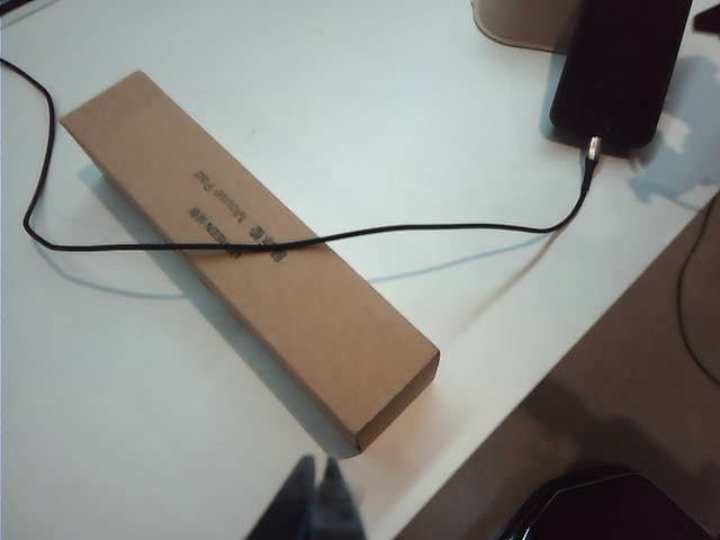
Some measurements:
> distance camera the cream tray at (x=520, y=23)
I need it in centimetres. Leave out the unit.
45.2
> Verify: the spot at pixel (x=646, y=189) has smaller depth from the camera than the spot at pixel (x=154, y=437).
no
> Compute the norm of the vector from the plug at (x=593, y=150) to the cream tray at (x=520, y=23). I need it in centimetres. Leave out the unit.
14.2
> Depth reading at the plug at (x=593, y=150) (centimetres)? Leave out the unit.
39.8
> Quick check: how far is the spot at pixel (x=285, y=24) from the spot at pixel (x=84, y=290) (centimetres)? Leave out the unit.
29.5
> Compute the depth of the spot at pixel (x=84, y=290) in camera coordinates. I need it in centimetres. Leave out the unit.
36.2
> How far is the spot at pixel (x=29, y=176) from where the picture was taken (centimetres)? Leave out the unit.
40.3
